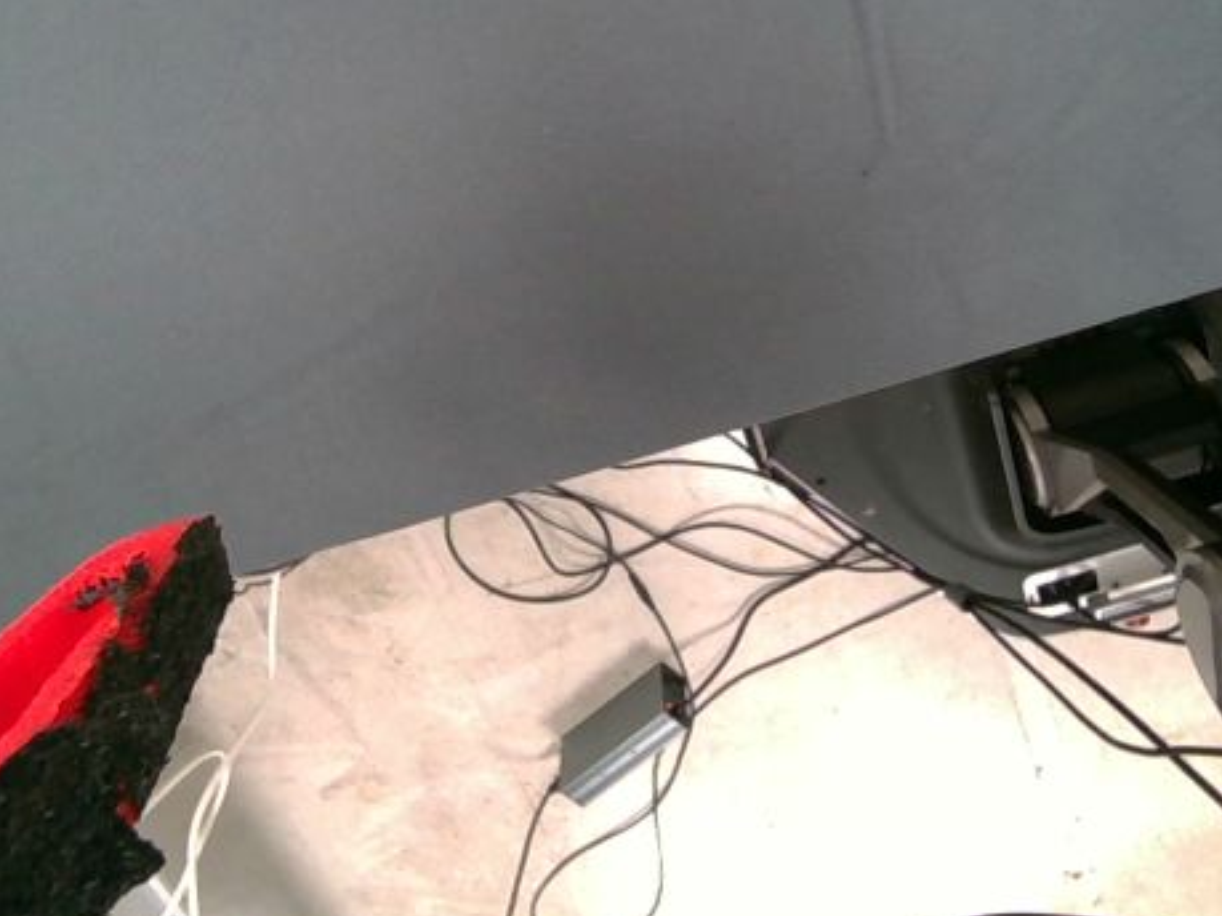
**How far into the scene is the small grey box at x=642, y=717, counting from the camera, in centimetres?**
The small grey box at x=642, y=717 sits about 160.3 cm away.

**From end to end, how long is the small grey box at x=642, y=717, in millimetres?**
Best guess, 268 mm.

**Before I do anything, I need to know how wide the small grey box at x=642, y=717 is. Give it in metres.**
Somewhere near 0.099 m.

